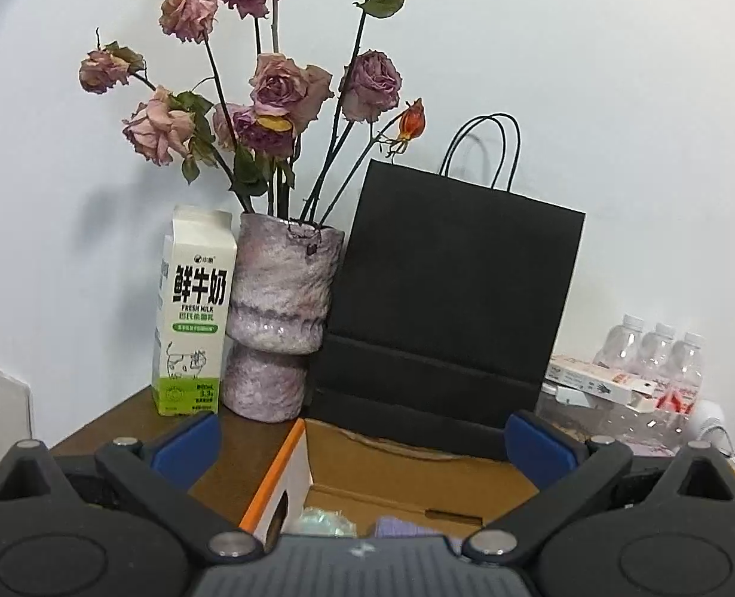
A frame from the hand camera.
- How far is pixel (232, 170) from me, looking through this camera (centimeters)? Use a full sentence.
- Pixel (232, 170) lies at roughly 47.6cm from the camera.
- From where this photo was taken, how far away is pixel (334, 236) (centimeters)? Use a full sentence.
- Looking through the camera, pixel (334, 236) is about 50.1cm away.
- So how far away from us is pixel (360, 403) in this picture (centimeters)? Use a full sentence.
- From the lens, pixel (360, 403) is about 50.3cm away.
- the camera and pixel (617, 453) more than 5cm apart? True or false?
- True
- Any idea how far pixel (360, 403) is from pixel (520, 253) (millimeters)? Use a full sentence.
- The distance of pixel (360, 403) from pixel (520, 253) is about 247mm.
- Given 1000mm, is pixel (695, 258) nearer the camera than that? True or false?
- True
